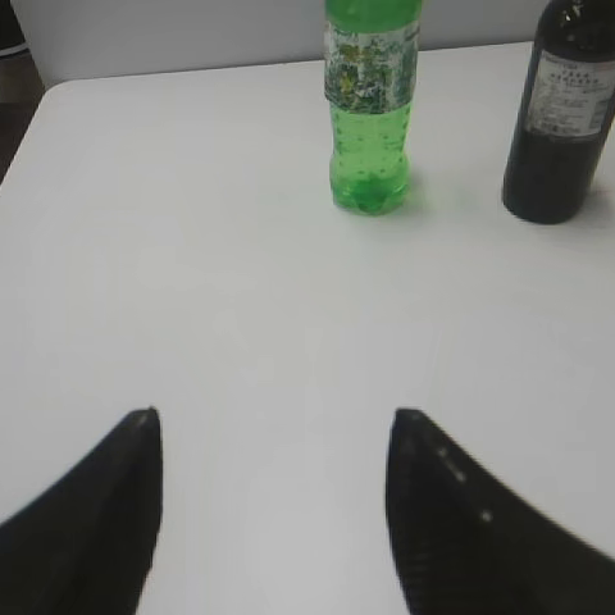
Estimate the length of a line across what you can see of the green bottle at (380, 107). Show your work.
Actual span: about 5.0 cm
Edge pixels: (329, 107), (410, 107)
Apparent span = 410 - 329 = 81 px
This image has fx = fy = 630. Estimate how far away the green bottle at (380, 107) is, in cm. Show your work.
Depth = focal length * actual span / apparent span = 630 * 5.0 / 81 = 38.9 cm
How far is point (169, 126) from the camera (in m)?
0.547
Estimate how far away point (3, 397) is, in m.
0.373
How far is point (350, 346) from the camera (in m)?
0.375
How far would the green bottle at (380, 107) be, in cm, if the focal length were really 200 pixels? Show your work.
Depth = focal length * actual span / apparent span = 200 * 5.0 / 81 = 12.3 cm
